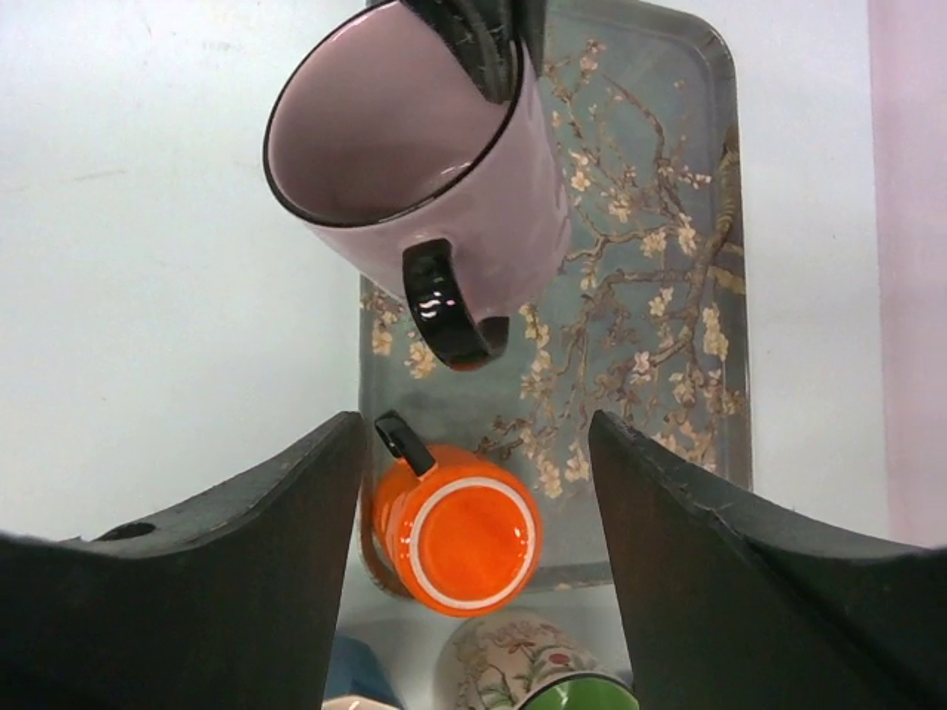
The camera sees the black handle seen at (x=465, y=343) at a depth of 16 cm.
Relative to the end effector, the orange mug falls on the left.
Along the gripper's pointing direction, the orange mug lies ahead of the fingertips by 5 cm.
